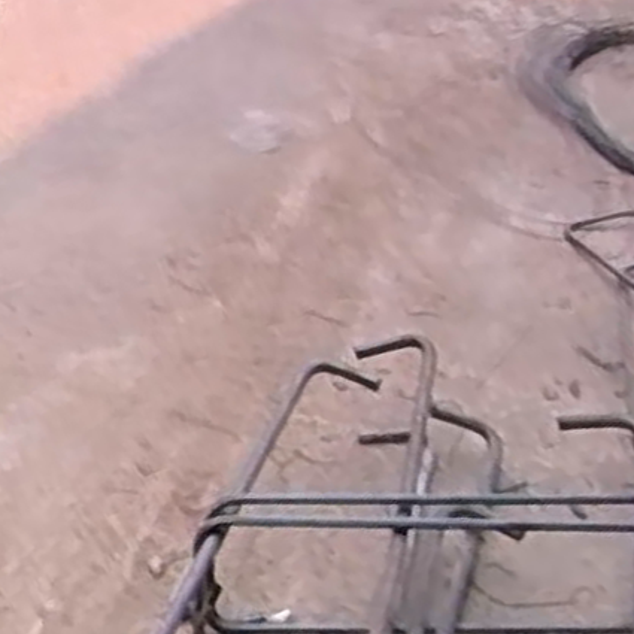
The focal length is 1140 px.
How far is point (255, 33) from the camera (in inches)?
51.78

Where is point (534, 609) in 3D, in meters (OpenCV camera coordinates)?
(0.115, 0.155, 0.606)

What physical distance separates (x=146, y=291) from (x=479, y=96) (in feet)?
1.729

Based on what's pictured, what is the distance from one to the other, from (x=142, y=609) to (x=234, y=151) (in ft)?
1.793

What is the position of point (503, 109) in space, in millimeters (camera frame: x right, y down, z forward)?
(194, -216, 1191)

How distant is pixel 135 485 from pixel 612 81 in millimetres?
808

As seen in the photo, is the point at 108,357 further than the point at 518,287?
No

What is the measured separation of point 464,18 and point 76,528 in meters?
0.954

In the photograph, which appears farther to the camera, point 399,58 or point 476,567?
point 399,58

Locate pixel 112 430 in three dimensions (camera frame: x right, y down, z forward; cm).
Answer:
(-12.7, 7.1, 71.0)

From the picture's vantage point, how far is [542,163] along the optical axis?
1.073m

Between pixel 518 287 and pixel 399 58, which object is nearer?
pixel 518 287

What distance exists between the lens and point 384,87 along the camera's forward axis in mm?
1190

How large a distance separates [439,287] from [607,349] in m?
0.137

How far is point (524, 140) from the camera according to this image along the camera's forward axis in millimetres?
1128

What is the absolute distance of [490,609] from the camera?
613 millimetres

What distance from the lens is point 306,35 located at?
132.6 centimetres

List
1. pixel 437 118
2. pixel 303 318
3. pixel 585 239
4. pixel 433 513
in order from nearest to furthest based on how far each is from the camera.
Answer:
pixel 433 513
pixel 303 318
pixel 585 239
pixel 437 118

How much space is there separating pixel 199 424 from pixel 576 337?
284 mm

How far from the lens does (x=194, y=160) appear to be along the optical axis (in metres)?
1.020

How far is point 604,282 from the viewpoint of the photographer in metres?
0.884

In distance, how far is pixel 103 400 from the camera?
2.418 ft

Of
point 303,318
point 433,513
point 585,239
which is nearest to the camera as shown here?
point 433,513
